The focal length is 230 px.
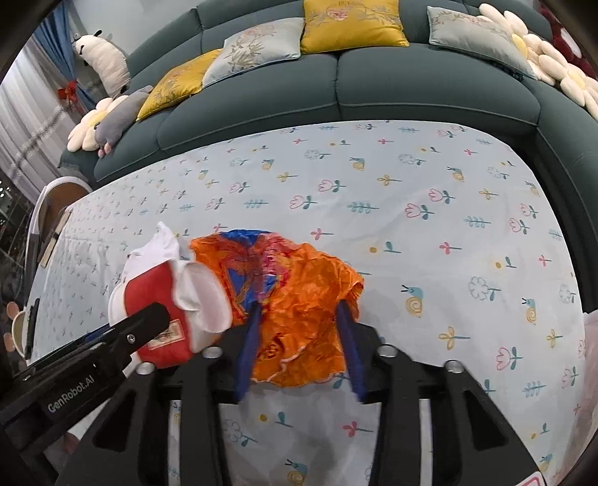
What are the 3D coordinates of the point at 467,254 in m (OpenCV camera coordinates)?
(0.118, 0.002, 0.133)

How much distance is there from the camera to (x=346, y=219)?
17.5cm

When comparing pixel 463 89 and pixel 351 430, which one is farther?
pixel 463 89

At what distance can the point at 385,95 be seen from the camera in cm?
48.5

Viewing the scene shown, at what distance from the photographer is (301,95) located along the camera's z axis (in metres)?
0.544

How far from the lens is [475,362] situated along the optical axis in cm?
9.8

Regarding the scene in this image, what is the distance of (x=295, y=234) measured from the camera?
18.0 cm

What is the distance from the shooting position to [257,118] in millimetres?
605

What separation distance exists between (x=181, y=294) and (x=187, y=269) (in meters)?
0.015

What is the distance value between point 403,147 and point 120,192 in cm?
48.4

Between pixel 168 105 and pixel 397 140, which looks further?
pixel 168 105

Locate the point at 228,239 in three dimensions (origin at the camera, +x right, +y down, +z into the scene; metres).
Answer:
(-0.044, -0.007, 0.140)

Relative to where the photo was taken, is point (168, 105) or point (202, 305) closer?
point (202, 305)

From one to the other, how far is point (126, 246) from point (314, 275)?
274 millimetres

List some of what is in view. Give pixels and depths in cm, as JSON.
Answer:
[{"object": "crumpled orange wrapper", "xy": [299, 299], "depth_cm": 10.4}]

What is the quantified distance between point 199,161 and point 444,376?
349mm

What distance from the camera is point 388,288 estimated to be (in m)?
0.139

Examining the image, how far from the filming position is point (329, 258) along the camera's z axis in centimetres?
11.4
